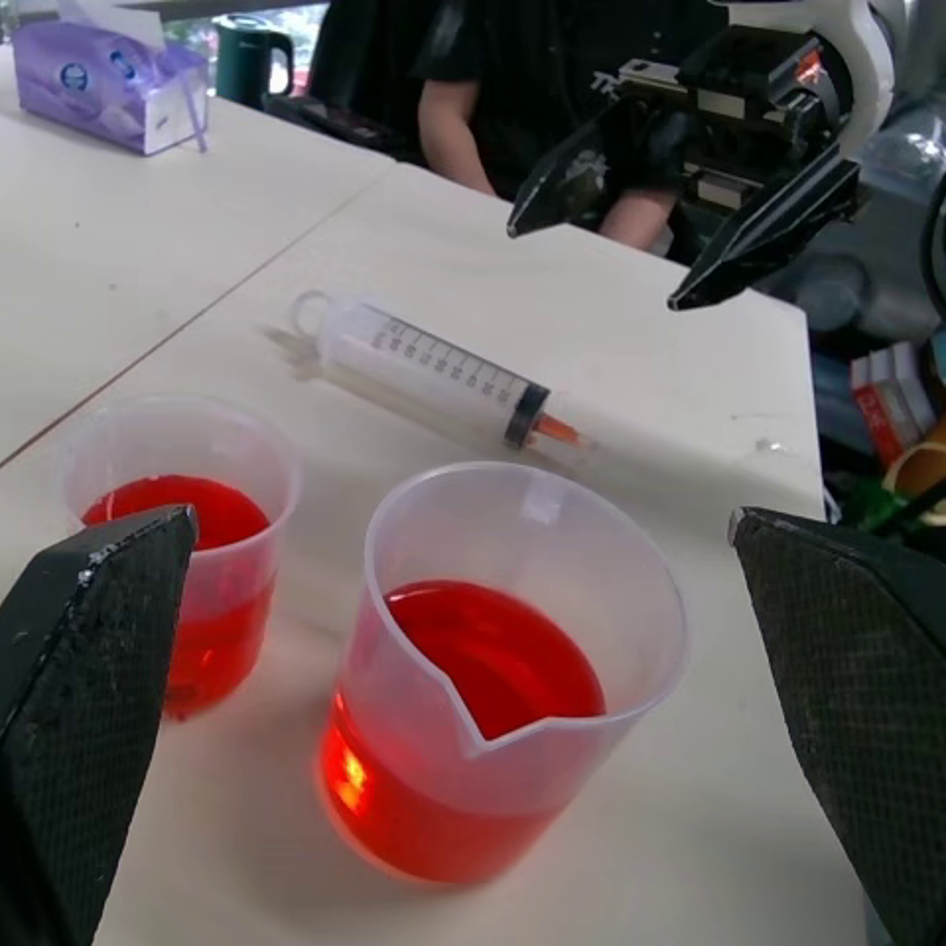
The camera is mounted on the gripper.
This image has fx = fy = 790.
Looking at the picture, what's the actual width of the syringe? The physical width of the syringe comes out to 1.6 in.
Can you estimate how long the syringe is? The length of the syringe is about 7.7 in.
For the syringe and the black shirt, which is farther from the camera? Between the syringe and the black shirt, the greater distance from the camera belongs to the black shirt.
Straight-line distance, the syringe at pixel (365, 343) to the small cup at pixel (138, 442)? The actual distance between the syringe at pixel (365, 343) and the small cup at pixel (138, 442) is close to 7.4 in.
